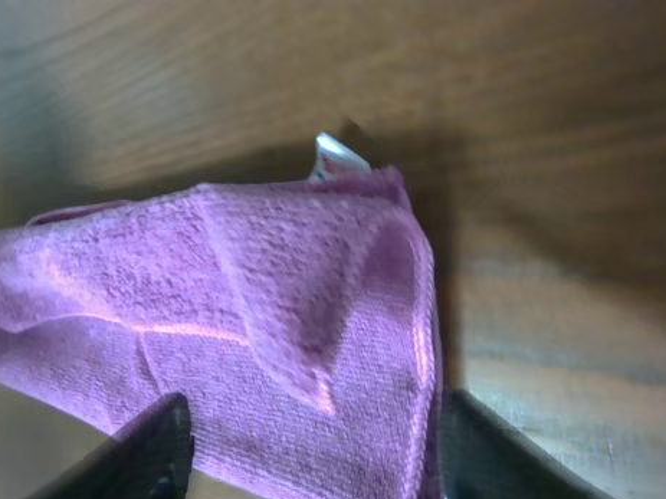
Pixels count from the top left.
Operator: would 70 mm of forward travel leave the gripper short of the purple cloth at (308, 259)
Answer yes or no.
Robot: no
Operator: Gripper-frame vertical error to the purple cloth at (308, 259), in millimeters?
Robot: up by 19
